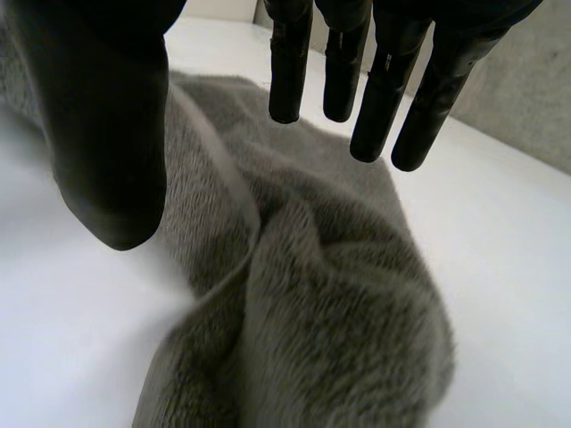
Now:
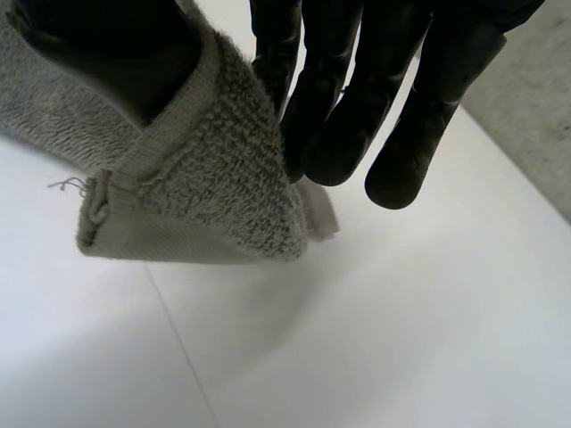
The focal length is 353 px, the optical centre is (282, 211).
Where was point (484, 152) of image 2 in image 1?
[534, 168]
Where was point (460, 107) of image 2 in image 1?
[491, 138]
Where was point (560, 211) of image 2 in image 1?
out of view
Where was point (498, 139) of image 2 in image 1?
[536, 155]
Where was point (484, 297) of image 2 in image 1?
out of view
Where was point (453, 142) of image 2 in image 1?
[510, 165]
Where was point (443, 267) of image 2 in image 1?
out of view
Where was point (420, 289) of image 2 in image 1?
out of view
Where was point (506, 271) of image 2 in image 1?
out of view
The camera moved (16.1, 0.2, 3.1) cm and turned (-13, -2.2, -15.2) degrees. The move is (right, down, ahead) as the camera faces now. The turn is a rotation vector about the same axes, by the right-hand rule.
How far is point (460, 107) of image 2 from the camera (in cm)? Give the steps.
In image 1: (491, 138)
Lens distortion: small
With the camera's turn undone = (491, 138) rotated by (13, 2.2, 15.2) degrees = (547, 113)
Disparity in x = 547 - 460 = 87 px
Pixels from centre = 547 - 282 = 265 px
Depth = (focal length * move right - pixels from centre * move ahead) / disparity = (353 * 16.1 - 265 * 3.1) / 87 = (5683.3 - 821.5) / 87 = 4861.8 / 87 = 55.9 cm
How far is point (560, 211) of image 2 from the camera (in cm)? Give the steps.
In image 1: out of view, so can't triangulate
Estimated depth ≈ 49.3 cm
